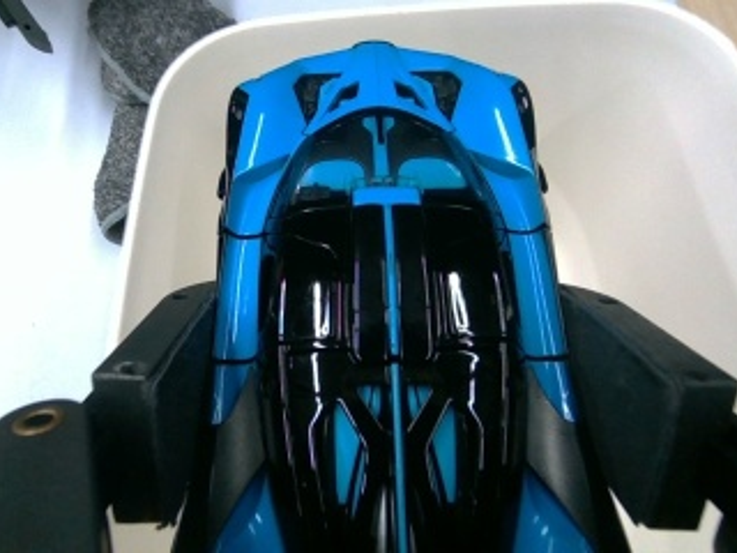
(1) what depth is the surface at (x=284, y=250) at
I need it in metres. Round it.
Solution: 0.08 metres
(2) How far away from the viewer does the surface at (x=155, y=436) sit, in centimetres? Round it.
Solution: 6 centimetres
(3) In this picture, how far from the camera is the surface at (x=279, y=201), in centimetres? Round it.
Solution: 9 centimetres
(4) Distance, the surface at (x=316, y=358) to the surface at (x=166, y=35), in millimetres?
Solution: 246 millimetres
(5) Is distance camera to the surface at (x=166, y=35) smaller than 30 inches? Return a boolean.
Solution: true
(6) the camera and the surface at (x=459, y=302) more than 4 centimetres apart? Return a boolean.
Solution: true
